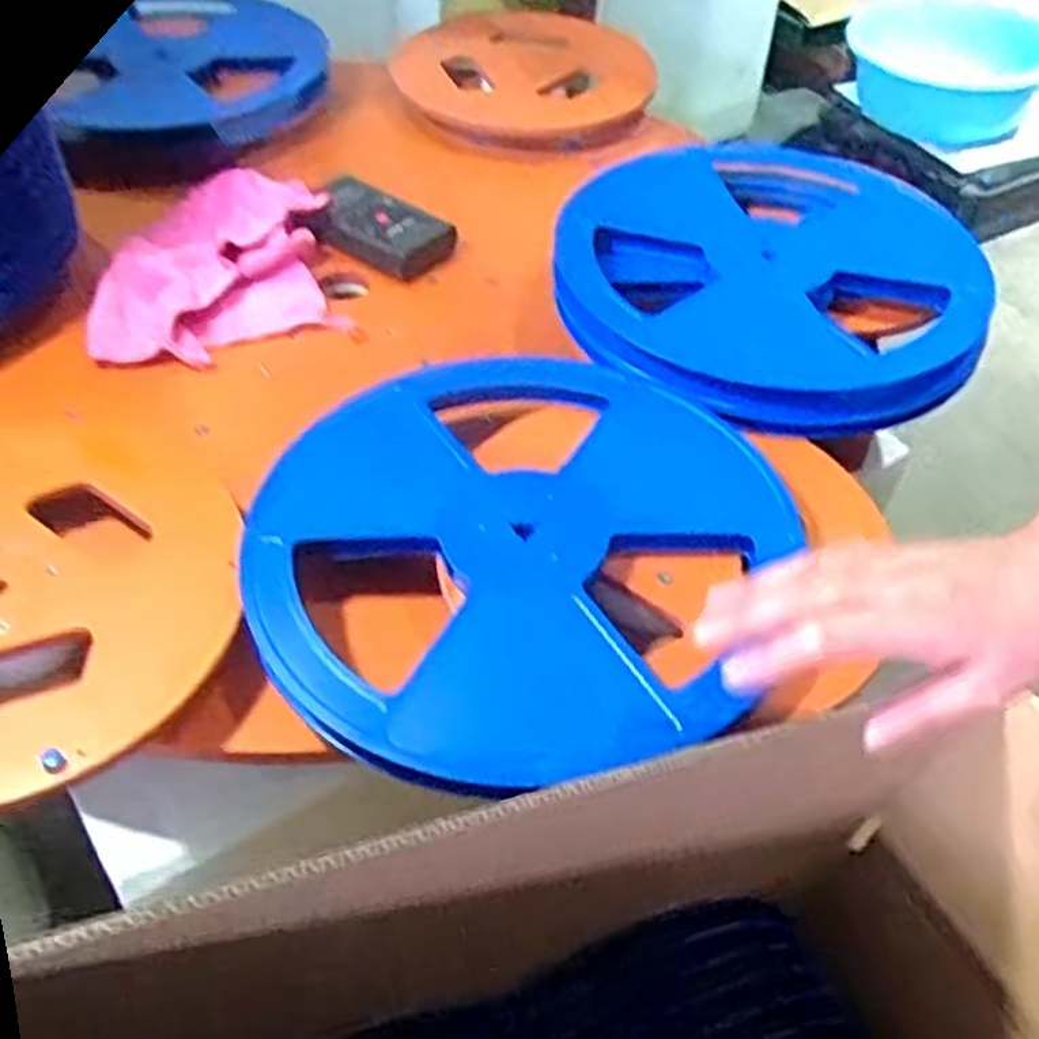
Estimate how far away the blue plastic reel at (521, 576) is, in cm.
62.1
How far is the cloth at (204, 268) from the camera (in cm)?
87.6
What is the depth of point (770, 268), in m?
0.781
